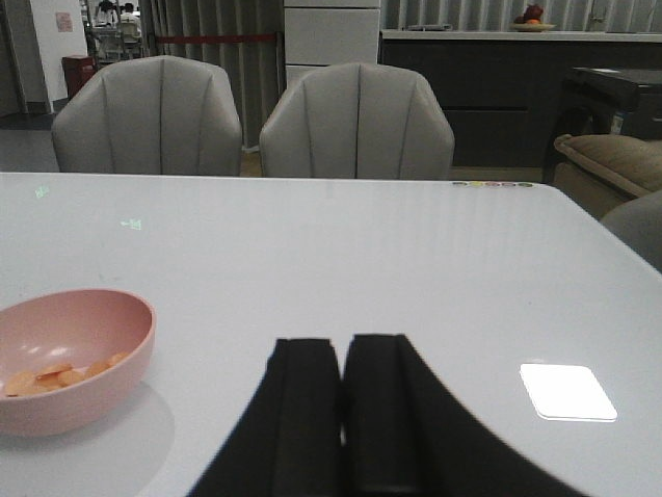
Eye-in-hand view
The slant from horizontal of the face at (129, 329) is 69 degrees.
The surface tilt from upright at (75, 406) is 17 degrees.
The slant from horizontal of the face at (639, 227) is 70 degrees.
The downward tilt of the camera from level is 24 degrees.
